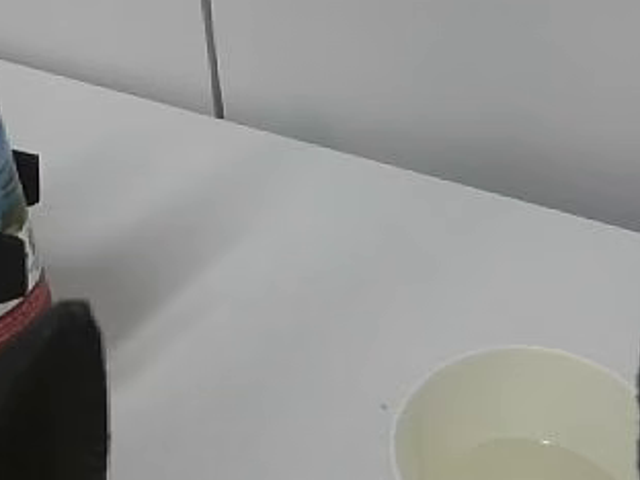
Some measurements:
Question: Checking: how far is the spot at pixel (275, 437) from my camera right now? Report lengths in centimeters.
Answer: Close to 40.3 centimeters.

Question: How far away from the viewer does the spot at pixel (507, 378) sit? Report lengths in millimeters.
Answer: Its depth is about 299 millimeters.

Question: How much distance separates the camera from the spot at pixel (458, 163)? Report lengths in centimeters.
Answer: It's 56.2 centimeters away.

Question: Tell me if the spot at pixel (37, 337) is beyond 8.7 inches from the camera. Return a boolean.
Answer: false

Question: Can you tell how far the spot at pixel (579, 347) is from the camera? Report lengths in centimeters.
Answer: Maybe 42.6 centimeters.

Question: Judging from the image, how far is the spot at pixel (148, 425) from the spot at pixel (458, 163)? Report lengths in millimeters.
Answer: 236 millimeters or so.

